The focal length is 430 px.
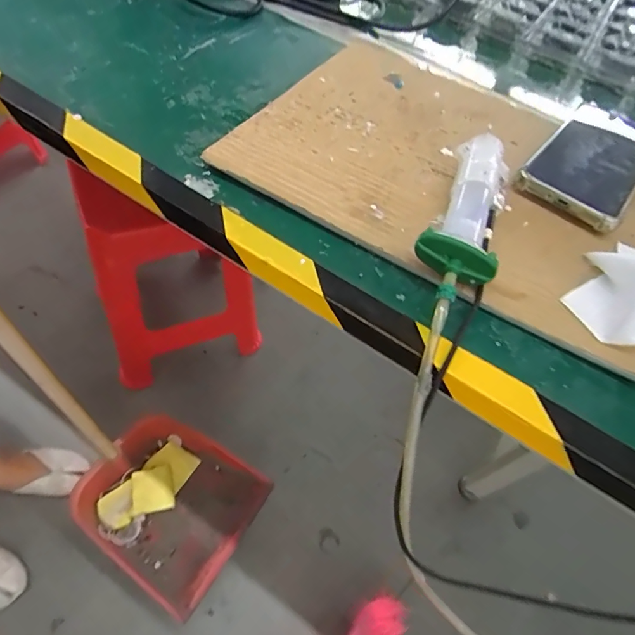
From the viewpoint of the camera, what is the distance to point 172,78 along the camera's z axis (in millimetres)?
384

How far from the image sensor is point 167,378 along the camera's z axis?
107.9 cm

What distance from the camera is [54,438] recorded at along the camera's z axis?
2.968 feet

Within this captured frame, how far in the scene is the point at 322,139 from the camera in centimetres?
34.6

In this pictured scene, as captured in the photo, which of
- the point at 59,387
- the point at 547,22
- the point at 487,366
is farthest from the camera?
the point at 547,22

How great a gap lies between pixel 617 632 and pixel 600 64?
833mm

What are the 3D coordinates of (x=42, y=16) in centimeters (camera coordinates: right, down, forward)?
(-26.1, -28.6, 40.9)

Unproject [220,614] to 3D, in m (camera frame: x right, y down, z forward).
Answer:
(-0.180, 0.548, 0.776)

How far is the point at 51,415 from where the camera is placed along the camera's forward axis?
3.051 feet

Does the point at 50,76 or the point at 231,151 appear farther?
the point at 50,76

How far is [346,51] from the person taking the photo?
453 mm

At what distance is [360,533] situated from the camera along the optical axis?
2.878ft

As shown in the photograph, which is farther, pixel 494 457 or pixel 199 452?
pixel 494 457

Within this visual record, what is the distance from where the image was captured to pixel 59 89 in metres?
0.351

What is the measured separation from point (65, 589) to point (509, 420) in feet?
2.872

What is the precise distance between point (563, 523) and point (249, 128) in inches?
39.35

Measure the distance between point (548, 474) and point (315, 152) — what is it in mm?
907

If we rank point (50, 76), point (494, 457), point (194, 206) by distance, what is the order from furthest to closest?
point (494, 457) → point (50, 76) → point (194, 206)

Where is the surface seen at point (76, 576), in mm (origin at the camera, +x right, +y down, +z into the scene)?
(-443, 475, 768)

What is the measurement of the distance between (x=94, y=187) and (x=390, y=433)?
0.765 m

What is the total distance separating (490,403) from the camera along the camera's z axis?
0.805 ft

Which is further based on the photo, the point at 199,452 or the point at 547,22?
the point at 199,452

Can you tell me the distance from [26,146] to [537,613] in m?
1.770
